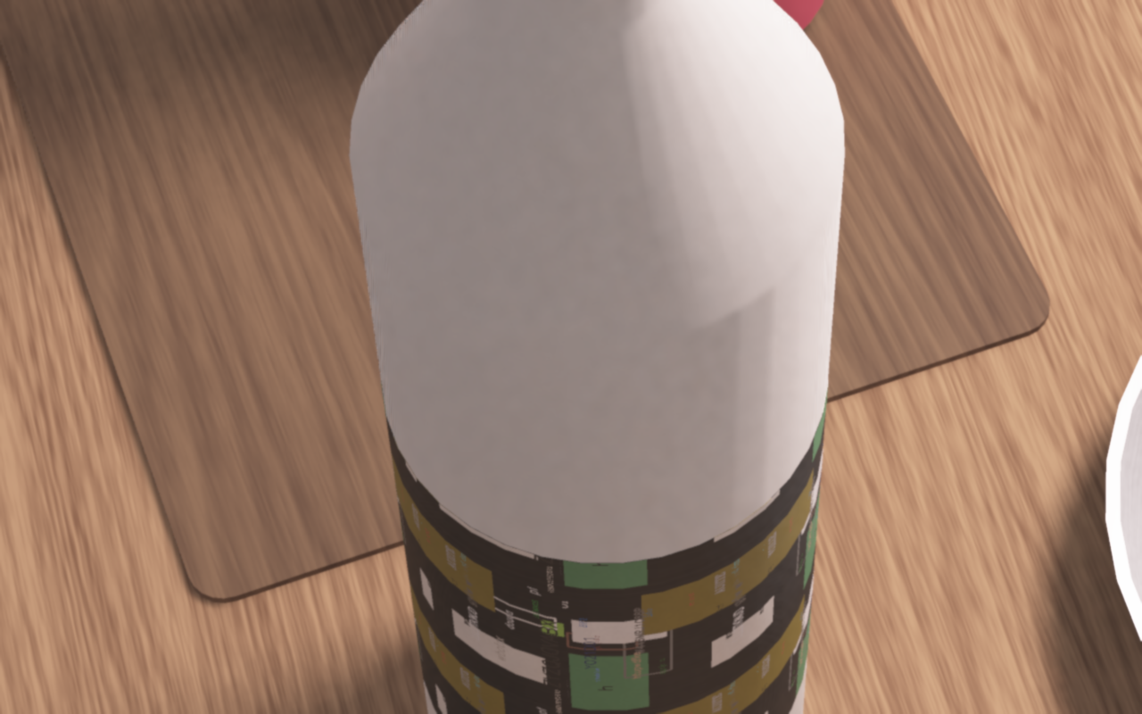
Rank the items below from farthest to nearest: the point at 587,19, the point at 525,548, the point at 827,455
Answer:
1. the point at 827,455
2. the point at 525,548
3. the point at 587,19

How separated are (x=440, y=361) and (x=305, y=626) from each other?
0.735 feet

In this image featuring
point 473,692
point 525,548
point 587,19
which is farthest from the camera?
point 473,692

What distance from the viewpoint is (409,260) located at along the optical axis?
22.91 inches

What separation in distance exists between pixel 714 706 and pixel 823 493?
130mm

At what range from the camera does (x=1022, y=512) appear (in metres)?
0.82

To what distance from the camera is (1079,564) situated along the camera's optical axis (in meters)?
0.81

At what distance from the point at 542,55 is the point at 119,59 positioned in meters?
0.37

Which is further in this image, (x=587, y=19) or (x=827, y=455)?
(x=827, y=455)

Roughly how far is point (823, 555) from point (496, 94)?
0.933 feet

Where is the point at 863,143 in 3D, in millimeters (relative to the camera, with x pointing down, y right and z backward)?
(-56, 76, -877)

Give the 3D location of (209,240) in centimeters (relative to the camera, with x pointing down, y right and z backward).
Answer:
(-3.0, -9.3, -86.7)

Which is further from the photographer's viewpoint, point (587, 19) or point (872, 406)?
point (872, 406)

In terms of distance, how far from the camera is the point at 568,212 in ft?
1.84

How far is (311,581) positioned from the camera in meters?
0.82

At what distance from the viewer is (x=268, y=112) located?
0.89m

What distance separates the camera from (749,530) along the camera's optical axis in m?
0.65

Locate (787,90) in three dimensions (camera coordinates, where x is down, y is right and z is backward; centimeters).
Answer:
(-4.6, 3.7, -57.8)

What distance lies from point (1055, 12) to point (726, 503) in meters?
0.31

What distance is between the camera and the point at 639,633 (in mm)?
666

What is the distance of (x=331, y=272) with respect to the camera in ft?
2.82

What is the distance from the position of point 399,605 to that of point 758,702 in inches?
4.83

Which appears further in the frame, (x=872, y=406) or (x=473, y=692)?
(x=872, y=406)
